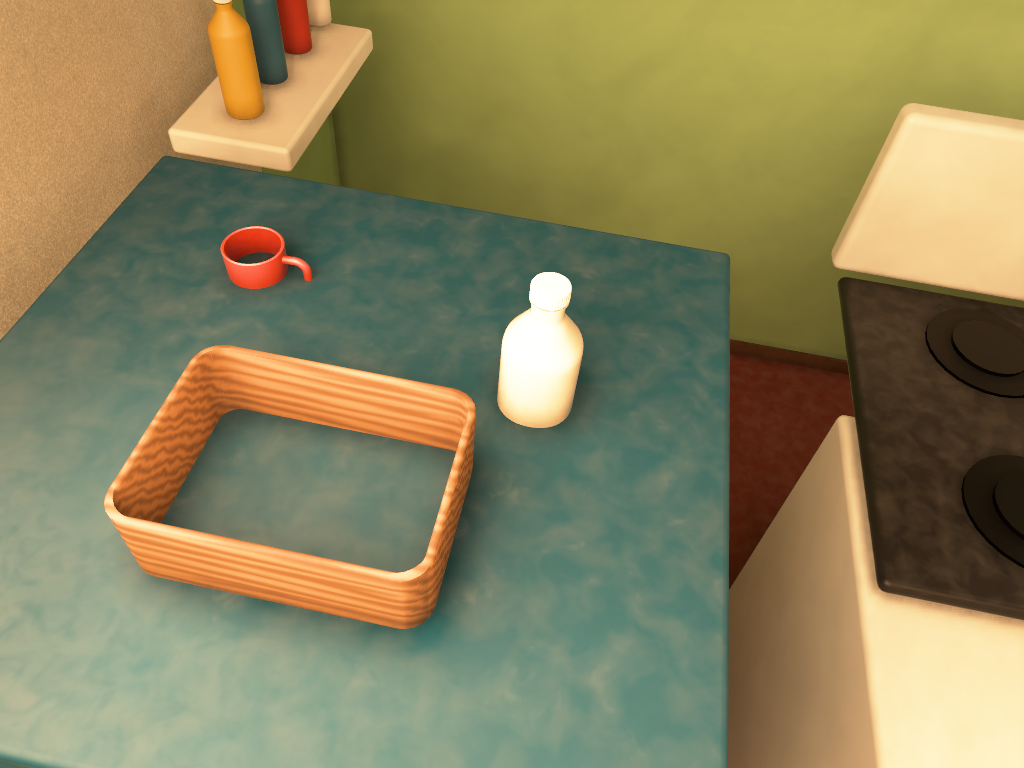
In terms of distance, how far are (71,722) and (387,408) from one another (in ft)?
1.294

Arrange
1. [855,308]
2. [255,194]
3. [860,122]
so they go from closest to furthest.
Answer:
[255,194] < [855,308] < [860,122]

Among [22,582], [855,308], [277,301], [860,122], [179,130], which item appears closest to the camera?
[22,582]

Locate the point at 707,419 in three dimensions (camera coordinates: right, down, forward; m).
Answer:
(0.233, 0.042, 0.918)

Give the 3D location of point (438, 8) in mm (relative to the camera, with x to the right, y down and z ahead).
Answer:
(-209, -1067, 2193)

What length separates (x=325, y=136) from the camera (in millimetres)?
2493

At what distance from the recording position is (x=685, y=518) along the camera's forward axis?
0.827 metres

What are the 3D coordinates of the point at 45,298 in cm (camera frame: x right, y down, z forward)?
(-58.7, -10.8, 97.2)

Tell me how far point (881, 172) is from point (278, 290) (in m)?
1.276

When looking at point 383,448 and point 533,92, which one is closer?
point 383,448

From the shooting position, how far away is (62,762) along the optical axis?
63.3 cm

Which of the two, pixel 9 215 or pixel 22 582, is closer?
pixel 22 582

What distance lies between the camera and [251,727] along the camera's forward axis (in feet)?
2.166

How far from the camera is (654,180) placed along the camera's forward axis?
2472mm

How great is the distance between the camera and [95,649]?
2.276ft

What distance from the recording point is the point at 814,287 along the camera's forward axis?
104.89 inches

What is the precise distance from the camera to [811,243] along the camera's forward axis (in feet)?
8.320

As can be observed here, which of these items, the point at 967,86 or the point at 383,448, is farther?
the point at 967,86

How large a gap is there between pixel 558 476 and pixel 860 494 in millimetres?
869

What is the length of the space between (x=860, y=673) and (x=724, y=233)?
1.634 meters

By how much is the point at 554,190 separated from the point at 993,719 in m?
1.899

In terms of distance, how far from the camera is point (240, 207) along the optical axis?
1.116m

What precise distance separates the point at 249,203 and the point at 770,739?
1464 mm
